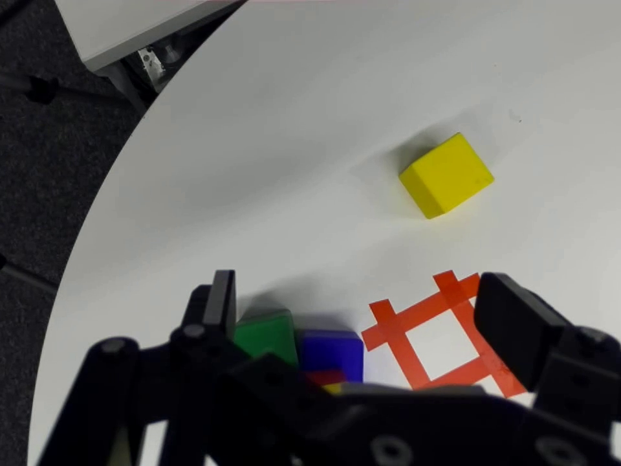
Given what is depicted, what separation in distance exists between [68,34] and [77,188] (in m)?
0.432

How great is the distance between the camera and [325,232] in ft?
1.378

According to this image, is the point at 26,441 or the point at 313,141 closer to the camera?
the point at 313,141

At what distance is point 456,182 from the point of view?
0.374 metres

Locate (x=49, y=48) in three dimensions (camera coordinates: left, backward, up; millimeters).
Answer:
(727, -1169, 516)

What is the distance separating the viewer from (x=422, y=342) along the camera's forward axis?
41.2 cm

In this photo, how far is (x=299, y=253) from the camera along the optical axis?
41.8cm

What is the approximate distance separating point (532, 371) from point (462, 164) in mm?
267

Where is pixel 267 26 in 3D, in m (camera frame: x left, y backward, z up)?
(0.043, -0.438, 0.206)

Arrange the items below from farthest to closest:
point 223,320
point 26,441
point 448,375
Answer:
point 26,441 > point 448,375 > point 223,320

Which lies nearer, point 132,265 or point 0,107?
point 132,265

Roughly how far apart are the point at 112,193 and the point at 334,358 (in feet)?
0.864

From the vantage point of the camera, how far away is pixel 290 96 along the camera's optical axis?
0.431 m

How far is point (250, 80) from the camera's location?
17.02 inches

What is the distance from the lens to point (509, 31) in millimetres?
438

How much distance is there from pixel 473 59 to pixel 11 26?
1.305 metres

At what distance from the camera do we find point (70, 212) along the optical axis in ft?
3.775
